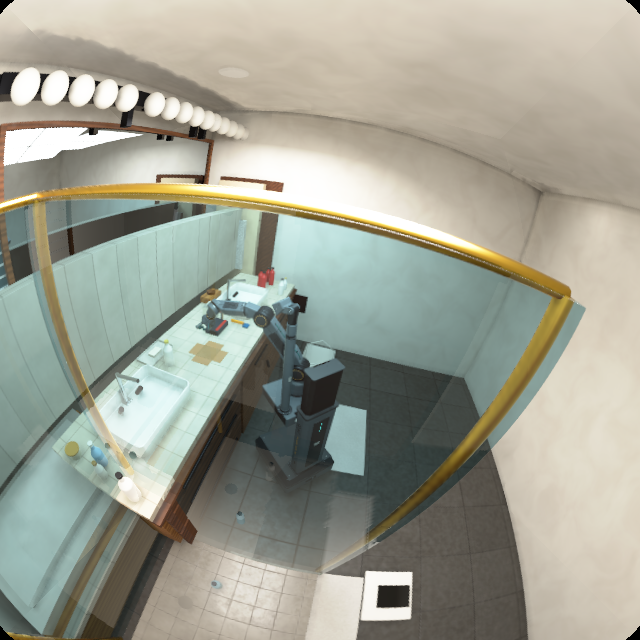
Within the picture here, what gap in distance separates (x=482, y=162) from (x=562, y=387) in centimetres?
259.8

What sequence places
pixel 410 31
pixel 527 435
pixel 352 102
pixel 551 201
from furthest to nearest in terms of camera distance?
1. pixel 551 201
2. pixel 527 435
3. pixel 352 102
4. pixel 410 31

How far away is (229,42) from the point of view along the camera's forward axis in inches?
33.88

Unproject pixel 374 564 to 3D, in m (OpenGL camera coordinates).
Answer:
(0.408, -1.831, -1.376)

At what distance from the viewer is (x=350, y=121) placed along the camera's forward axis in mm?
2432

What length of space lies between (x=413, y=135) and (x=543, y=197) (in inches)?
72.71

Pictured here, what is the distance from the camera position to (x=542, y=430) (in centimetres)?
179.5

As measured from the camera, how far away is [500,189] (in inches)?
96.69

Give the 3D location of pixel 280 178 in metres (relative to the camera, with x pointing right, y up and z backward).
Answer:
(-0.472, 1.692, -2.863)

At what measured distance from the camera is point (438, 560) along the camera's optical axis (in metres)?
1.38

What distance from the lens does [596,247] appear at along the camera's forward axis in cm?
145.1

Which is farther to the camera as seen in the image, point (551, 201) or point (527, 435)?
point (551, 201)

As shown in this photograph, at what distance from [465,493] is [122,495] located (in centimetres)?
278.7

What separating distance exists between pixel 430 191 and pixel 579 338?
7.368 ft

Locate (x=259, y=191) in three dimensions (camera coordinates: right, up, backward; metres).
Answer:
(-0.075, 0.160, -0.301)

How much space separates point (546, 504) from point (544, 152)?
2.95 metres

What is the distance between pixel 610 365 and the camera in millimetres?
1183

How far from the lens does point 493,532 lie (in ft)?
5.11

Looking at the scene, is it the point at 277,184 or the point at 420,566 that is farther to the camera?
the point at 277,184

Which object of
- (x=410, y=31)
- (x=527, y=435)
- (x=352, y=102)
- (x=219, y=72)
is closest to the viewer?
(x=410, y=31)

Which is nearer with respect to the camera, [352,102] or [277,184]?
[352,102]

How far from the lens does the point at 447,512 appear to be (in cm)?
180.0

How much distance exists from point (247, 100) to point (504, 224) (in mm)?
3318
